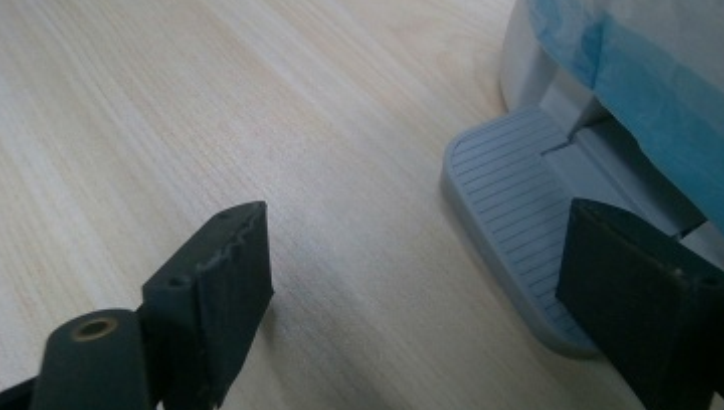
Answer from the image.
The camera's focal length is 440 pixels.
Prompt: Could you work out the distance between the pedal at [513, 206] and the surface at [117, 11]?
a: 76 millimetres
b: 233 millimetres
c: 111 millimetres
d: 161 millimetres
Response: d

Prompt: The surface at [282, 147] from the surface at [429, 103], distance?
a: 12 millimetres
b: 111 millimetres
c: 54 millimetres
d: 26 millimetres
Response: c

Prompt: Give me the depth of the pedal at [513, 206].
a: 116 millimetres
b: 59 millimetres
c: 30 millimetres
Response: a

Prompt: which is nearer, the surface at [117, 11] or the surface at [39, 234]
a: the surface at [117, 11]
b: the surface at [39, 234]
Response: b

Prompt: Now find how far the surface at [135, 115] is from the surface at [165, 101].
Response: 10 millimetres

